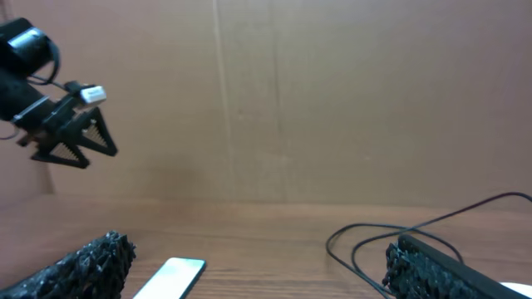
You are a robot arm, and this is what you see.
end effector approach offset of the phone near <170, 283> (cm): 22
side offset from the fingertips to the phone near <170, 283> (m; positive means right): -0.15
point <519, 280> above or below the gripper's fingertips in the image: below
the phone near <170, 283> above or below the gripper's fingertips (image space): below
